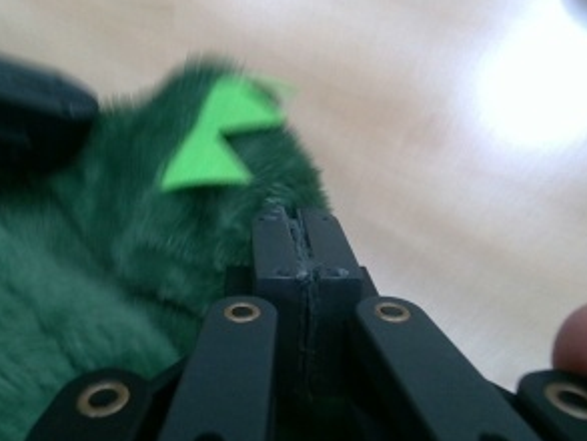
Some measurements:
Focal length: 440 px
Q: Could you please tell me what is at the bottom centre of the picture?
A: It is a black gripper with its two jaws close together.
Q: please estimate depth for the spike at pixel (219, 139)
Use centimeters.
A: 9.2 cm
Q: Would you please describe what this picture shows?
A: A black gripper is at the edge of a dark green furry item with bright green pointed pieces, lying on a pale, shiny wood-look surface, with a fingertip just visible at the right edge.
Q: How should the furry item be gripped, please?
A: Gently, by a fold of the fabric.
